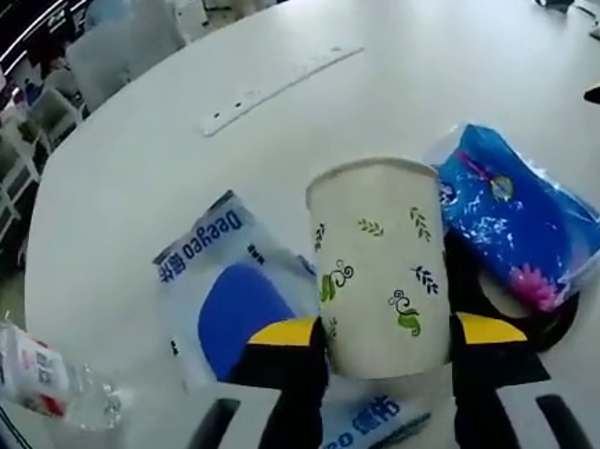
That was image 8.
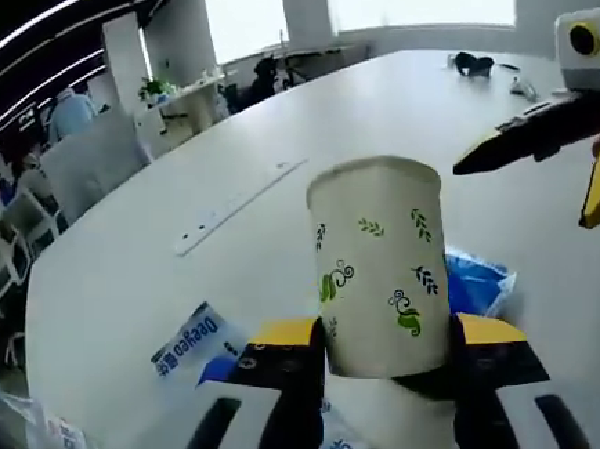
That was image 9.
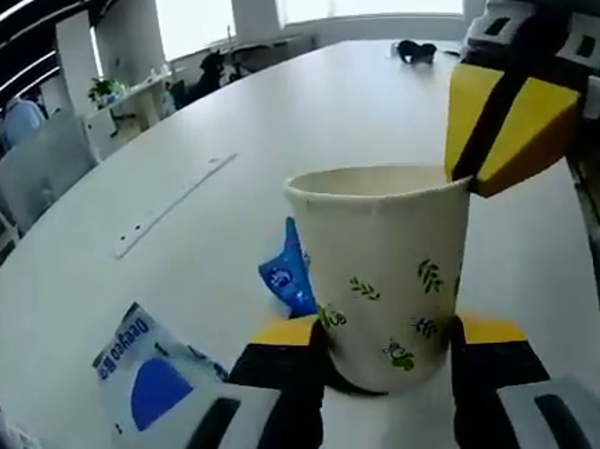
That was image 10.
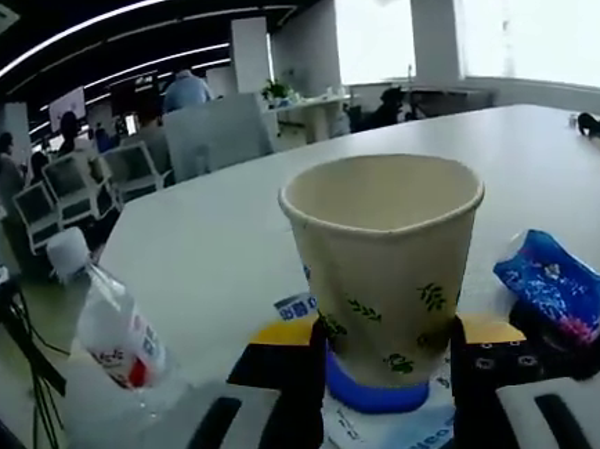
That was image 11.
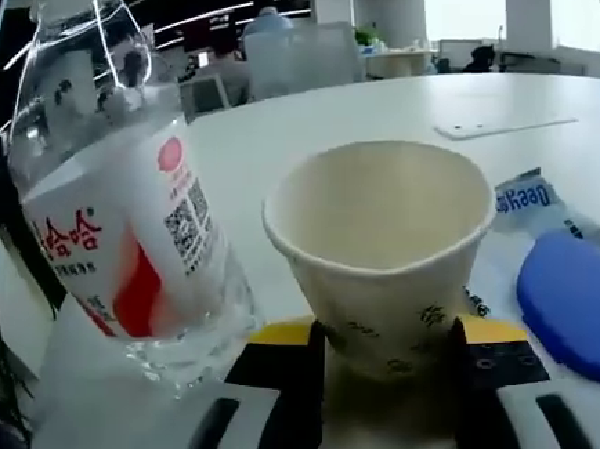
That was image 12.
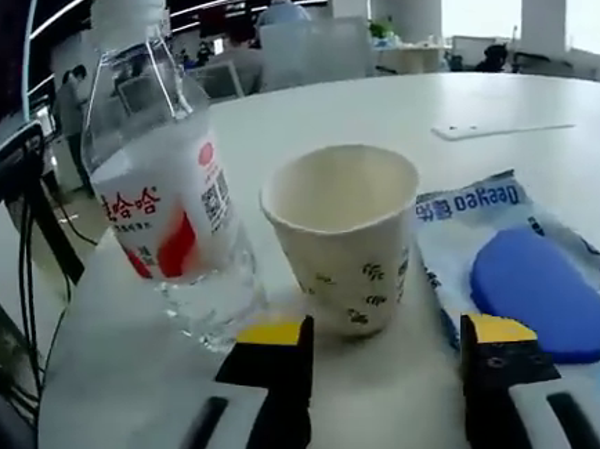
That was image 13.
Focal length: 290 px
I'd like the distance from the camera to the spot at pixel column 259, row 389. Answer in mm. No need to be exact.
Approx. 73mm.
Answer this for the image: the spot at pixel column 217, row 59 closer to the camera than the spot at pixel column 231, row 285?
No.
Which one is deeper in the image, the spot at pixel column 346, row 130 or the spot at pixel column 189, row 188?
The spot at pixel column 346, row 130.
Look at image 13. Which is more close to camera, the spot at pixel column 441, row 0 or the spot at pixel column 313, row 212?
The spot at pixel column 313, row 212.
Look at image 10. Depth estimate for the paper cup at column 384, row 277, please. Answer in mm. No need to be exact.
Approx. 73mm.
